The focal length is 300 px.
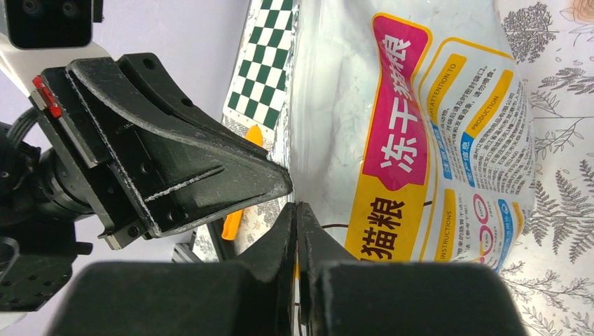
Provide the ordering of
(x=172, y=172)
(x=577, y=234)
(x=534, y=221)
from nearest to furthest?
1. (x=172, y=172)
2. (x=577, y=234)
3. (x=534, y=221)

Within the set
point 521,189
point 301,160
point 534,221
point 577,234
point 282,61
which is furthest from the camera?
point 282,61

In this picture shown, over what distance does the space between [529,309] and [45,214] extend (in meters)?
0.415

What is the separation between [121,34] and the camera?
1.983 feet

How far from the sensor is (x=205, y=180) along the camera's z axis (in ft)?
0.525

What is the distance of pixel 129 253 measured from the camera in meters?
0.725

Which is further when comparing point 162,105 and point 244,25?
point 244,25

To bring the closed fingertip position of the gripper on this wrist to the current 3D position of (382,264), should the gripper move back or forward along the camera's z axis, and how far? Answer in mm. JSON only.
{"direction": "back", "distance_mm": 116}

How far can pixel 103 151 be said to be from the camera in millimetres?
152

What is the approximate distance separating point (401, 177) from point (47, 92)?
0.175 meters

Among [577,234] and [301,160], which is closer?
[301,160]

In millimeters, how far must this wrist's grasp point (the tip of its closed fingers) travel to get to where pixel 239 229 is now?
490

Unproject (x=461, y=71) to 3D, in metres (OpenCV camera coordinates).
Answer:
(0.086, -0.053, 0.161)

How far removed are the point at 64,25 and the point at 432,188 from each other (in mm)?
217

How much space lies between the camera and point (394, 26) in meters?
0.149

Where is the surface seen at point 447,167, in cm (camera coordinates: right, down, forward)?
(8.2, -0.2, 16.8)

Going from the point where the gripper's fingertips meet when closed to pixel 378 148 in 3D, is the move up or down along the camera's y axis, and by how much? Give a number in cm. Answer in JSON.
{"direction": "up", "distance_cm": 2.9}

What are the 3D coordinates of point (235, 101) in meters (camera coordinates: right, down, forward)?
(-0.145, -0.157, 0.677)

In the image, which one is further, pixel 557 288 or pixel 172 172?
pixel 557 288

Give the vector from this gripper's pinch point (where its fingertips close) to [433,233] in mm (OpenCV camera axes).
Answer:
(70, 14, 7)

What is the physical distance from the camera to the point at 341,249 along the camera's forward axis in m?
0.088

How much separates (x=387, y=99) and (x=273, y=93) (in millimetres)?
473

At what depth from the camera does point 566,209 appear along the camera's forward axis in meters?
0.278

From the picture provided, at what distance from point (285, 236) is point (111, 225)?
113 mm

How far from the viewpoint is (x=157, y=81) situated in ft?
0.553

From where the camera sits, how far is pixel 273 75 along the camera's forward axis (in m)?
0.593

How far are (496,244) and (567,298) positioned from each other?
154mm
